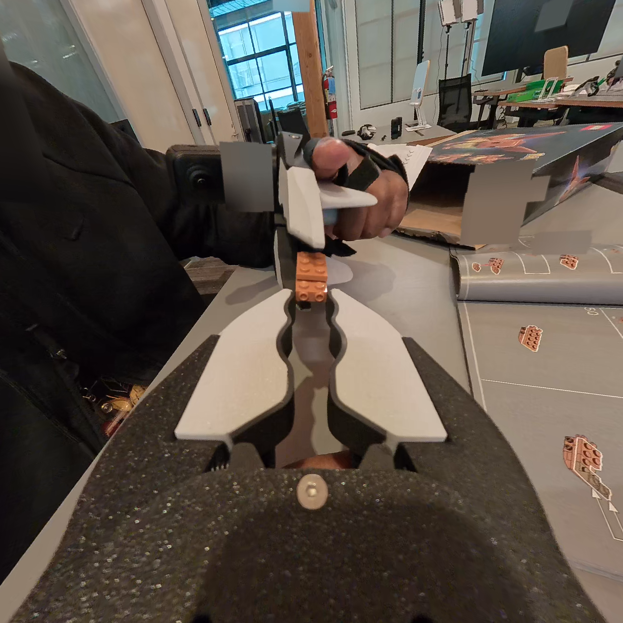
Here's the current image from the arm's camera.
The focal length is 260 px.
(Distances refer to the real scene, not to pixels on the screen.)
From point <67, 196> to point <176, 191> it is 0.095 m.
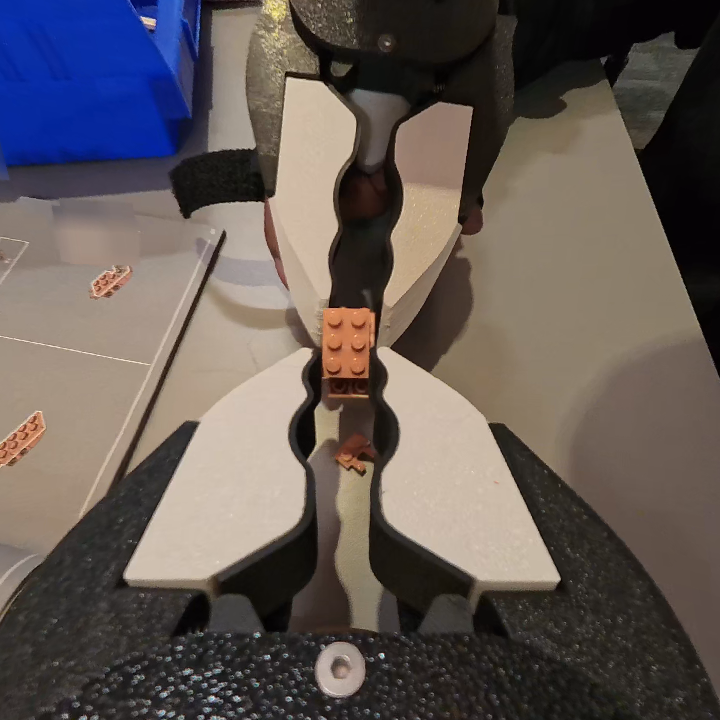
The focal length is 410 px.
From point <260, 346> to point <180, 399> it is 0.046 m.
